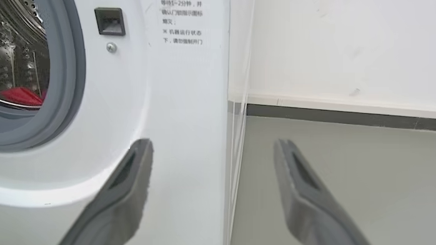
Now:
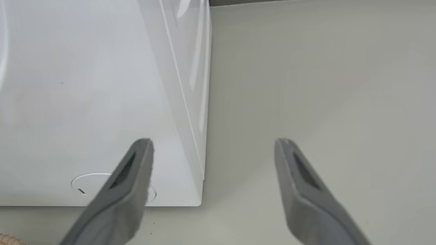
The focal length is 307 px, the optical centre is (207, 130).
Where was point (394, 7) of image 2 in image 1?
[407, 142]
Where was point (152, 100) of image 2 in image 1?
[213, 214]
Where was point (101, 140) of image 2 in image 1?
[160, 235]
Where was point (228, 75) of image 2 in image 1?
[256, 181]
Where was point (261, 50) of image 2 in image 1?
hidden
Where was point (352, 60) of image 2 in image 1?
[368, 185]
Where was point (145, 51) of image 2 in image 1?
[221, 184]
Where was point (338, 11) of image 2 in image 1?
[357, 138]
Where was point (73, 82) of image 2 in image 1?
[159, 192]
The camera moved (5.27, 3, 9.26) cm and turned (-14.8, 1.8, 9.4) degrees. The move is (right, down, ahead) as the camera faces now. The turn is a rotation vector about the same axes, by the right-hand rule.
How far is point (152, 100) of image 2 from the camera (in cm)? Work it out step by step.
In image 1: (213, 214)
Lens distortion: small
Without the rotation = (213, 214) rotated by (14.8, -1.8, -9.4) degrees = (210, 132)
Disparity in x = 210 - 152 = 58 px
Pixels from centre = 210 - 207 = 3 px
Depth = (focal length × move right - pixels from centre × move ahead) / disparity = (307 × 5.27 - 3 × 9.26) / 58 = (1617.89 - 27.78) / 58 = 1590.11 / 58 = 27.4 cm
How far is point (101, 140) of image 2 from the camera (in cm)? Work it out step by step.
In image 1: (160, 235)
Lens distortion: small
Without the rotation = (160, 235) rotated by (14.8, -1.8, -9.4) degrees = (164, 159)
Disparity in x = 164 - 101 = 63 px
Pixels from centre = 164 - 207 = -43 px
Depth = (focal length × move right - pixels from centre × move ahead) / disparity = (307 × 5.27 - (-43) × 9.26) / 63 = (1617.89 - (-398.18)) / 63 = 2016.07 / 63 = 32.0 cm
